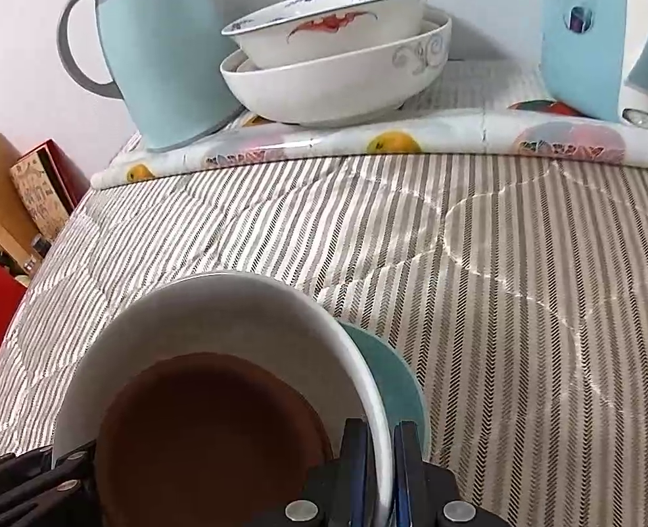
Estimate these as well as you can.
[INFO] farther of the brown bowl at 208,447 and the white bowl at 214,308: the white bowl
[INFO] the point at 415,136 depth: 26.7 cm
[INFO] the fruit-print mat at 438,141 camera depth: 26.3 cm
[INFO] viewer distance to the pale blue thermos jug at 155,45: 32.1 cm
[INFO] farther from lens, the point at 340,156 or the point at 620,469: the point at 340,156
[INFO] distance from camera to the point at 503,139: 24.5 cm
